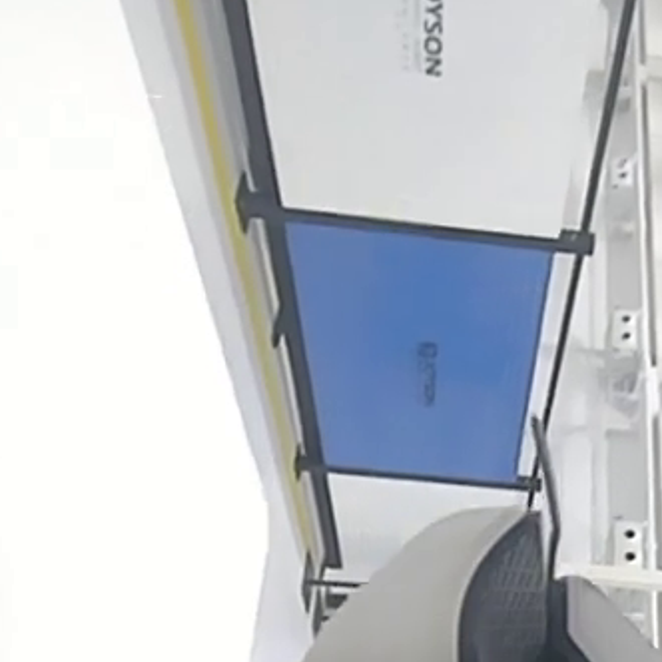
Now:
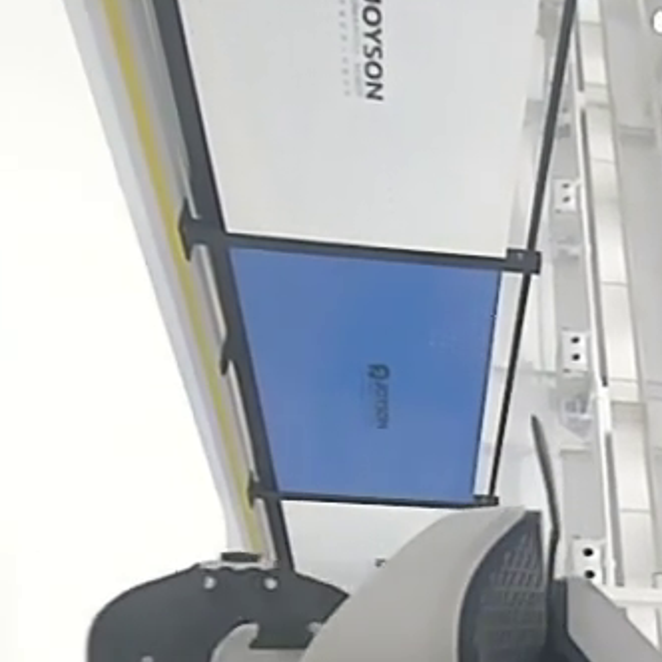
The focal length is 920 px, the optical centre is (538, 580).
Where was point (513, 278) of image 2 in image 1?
[565, 258]
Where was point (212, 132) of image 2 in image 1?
[270, 107]
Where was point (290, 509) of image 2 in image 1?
[335, 483]
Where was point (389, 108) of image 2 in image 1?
[447, 84]
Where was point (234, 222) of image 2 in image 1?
[289, 197]
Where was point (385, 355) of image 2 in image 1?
[435, 333]
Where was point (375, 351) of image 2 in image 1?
[425, 329]
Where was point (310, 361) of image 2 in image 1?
[361, 336]
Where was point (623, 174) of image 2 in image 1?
out of view
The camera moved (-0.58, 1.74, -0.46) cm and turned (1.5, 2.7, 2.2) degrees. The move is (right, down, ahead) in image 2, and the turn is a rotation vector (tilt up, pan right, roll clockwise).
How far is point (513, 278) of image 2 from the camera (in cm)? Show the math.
In image 1: (565, 258)
Lens distortion: small
Corrected for the turn = (565, 258) rotated by (-1.5, -2.7, -2.2) degrees = (510, 285)
Disparity in y = 285 - 278 = 7 px, too small to triangulate
Estimated depth ~ 251.7 cm
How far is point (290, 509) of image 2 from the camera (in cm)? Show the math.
In image 1: (335, 483)
Lens distortion: small
Corrected for the turn = (335, 483) rotated by (-1.5, -2.7, -2.2) degrees = (286, 515)
Disparity in y = 515 - 509 = 6 px, too small to triangulate
Estimated depth ~ 350.4 cm
